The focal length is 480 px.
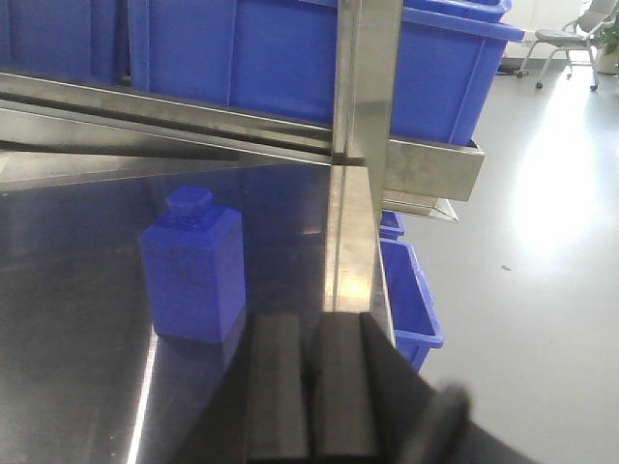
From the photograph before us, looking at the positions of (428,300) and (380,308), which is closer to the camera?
(380,308)

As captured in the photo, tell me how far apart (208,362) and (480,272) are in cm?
174.2

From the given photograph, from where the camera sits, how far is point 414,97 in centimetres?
60.7

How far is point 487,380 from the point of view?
4.523 ft

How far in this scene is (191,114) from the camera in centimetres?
59.1

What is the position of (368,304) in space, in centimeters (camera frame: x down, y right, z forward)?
(6.2, 4.1, 33.7)

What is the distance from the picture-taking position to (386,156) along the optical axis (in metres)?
0.558

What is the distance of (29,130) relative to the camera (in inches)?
22.00

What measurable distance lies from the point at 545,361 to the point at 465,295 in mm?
348

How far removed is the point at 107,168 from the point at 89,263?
18.3 cm

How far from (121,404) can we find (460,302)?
1.589m

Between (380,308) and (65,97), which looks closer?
(380,308)

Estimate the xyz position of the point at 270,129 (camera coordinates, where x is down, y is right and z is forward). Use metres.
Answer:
(-0.109, -0.049, 0.594)

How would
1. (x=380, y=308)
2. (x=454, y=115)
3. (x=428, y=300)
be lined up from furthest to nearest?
(x=428, y=300)
(x=454, y=115)
(x=380, y=308)

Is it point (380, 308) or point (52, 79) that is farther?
point (52, 79)

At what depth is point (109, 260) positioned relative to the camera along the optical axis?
36.3 centimetres

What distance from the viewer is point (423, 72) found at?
593 millimetres

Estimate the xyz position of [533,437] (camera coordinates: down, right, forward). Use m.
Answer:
(0.559, 0.563, 1.220)

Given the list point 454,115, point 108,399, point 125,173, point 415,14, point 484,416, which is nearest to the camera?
point 108,399

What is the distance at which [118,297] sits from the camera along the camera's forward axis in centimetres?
32.3

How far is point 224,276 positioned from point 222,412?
0.203 m

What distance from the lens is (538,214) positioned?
89.79 inches

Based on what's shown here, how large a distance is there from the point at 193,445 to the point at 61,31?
2.257ft
